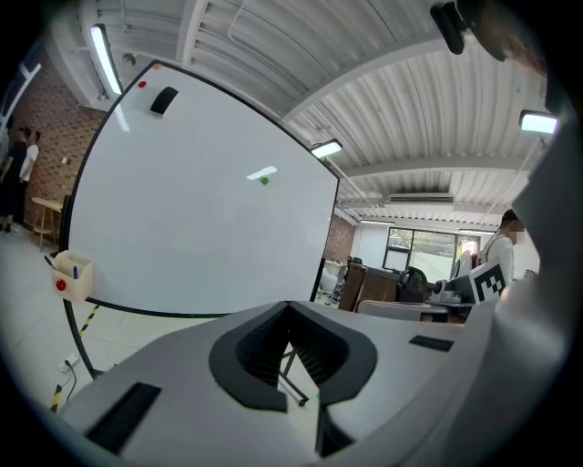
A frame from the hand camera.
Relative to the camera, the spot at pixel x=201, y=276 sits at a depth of 18 in.
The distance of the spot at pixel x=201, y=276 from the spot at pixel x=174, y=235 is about 7 in.
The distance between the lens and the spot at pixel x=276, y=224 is 26 in.
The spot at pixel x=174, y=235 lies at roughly 15 in from the camera.
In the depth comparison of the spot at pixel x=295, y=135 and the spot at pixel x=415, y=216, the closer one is the spot at pixel x=295, y=135.
